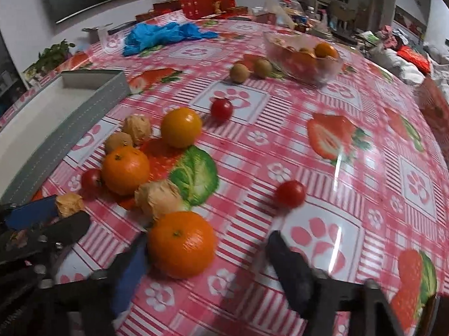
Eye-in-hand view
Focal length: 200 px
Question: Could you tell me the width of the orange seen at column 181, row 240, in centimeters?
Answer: about 3.6 centimeters

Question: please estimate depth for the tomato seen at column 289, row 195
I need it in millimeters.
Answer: about 122 millimeters

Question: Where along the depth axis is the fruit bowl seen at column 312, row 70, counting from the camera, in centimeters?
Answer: about 20.7 centimeters

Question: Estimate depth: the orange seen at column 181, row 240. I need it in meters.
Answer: about 0.096 meters

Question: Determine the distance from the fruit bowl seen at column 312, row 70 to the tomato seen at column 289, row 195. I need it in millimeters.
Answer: about 201 millimeters

